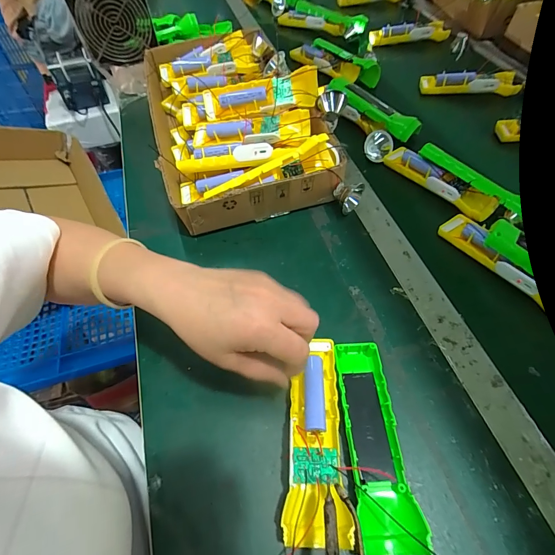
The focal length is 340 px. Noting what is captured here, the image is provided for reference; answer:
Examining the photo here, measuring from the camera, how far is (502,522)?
264mm

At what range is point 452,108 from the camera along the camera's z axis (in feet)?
2.003

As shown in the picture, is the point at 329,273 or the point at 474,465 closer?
the point at 474,465

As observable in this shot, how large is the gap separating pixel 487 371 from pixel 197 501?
0.291m

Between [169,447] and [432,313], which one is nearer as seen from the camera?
[169,447]

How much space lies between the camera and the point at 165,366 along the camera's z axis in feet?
1.124

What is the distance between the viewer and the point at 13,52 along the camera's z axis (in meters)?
1.453

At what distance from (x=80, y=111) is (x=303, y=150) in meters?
0.835

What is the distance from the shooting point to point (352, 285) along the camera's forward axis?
391 mm

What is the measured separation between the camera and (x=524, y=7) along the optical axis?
2.087 ft

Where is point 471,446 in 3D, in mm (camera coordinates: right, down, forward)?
(169, 147, 295)

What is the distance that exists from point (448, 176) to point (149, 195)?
414mm

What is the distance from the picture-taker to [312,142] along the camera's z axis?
39.0 cm

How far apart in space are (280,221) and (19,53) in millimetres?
1761

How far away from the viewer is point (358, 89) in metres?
0.557

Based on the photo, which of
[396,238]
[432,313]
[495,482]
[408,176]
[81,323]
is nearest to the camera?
[495,482]

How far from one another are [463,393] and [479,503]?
0.088m

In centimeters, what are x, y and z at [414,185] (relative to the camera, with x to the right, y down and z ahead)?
(19.6, -13.1, 48.3)

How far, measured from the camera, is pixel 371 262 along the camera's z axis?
0.406 meters

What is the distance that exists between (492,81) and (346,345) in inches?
22.54

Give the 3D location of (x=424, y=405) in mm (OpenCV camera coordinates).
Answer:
(137, 119, 314)

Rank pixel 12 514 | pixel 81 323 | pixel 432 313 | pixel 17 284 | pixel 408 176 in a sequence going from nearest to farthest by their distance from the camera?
pixel 12 514, pixel 17 284, pixel 432 313, pixel 408 176, pixel 81 323

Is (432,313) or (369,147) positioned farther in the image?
(369,147)
